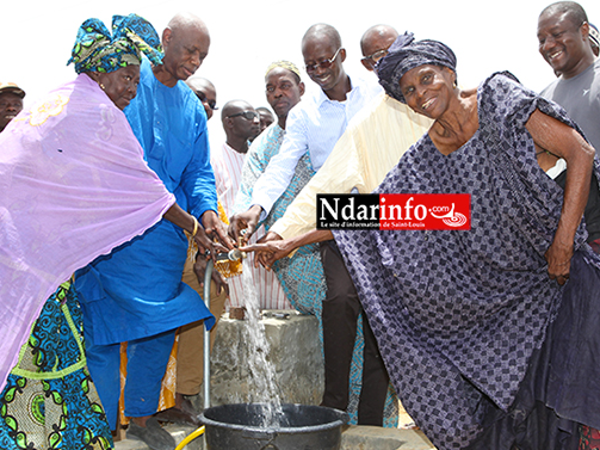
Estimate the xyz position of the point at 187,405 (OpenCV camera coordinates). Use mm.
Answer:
(-665, 1072, 4034)

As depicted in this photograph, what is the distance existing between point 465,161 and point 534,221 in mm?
383

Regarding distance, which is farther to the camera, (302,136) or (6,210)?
(302,136)

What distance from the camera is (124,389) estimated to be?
3615 millimetres

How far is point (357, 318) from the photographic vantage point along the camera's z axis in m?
3.74

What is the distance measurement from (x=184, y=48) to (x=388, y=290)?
1.78 metres

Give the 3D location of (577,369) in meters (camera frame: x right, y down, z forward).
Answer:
(1.08, 0.56, 2.54)

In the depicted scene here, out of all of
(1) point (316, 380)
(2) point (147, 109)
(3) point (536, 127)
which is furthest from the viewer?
(1) point (316, 380)

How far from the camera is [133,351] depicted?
3578 millimetres

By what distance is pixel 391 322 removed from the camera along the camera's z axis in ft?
9.50

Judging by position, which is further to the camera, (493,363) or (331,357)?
(331,357)

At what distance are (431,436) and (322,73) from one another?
2454 millimetres

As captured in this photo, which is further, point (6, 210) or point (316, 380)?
point (316, 380)

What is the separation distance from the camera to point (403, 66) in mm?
2792

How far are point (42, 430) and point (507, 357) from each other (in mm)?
1892

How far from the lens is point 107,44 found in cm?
309

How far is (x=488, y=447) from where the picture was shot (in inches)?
110

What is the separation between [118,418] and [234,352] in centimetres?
84

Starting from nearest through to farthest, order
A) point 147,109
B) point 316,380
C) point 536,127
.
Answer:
point 536,127, point 147,109, point 316,380

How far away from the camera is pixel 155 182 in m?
3.23

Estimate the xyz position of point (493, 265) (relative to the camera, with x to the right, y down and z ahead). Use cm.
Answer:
(81, 17, 276)

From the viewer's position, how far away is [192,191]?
12.7ft

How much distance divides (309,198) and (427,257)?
0.90m
